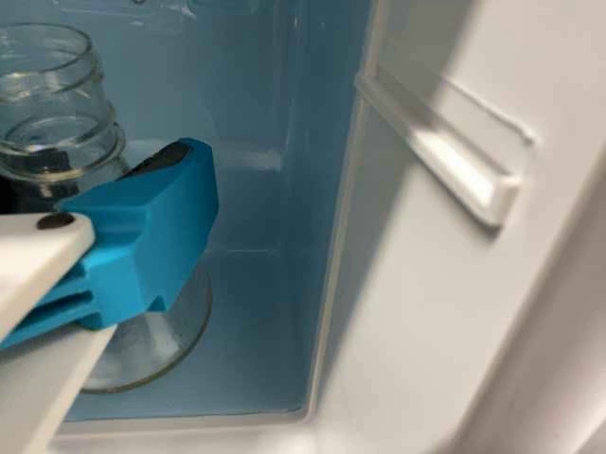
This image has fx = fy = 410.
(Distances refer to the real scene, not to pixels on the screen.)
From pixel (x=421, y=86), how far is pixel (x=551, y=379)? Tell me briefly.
Just about 5.7 centimeters.
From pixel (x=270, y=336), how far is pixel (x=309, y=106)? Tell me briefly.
Just about 12.8 centimeters.
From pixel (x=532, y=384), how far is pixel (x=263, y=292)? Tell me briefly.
Just about 21.0 centimeters.
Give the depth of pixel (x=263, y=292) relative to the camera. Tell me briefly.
26.5 centimeters or so.
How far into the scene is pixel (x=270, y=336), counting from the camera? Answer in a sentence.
It's about 23.6 centimeters away.
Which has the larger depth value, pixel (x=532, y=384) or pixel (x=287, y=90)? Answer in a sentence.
Pixel (x=287, y=90) lies farther out.
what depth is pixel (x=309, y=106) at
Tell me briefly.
About 20.1 centimeters.
